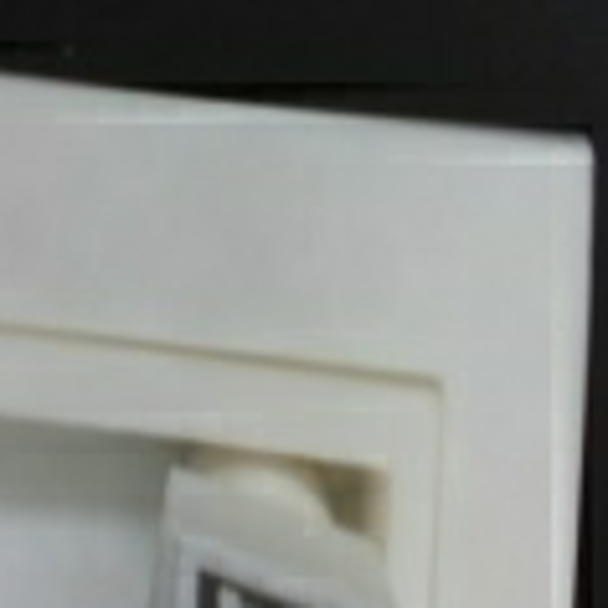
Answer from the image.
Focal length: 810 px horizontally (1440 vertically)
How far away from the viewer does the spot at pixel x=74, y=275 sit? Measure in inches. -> Roughly 4.5 inches.
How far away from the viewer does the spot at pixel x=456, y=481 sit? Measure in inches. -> Roughly 4.8 inches.
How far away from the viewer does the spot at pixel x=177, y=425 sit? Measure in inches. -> Roughly 4.6 inches.
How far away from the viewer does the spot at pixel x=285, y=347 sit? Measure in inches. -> Roughly 4.6 inches.
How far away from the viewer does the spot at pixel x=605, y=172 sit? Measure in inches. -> Roughly 5.9 inches.
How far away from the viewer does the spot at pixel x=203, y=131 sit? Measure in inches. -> Roughly 4.5 inches.
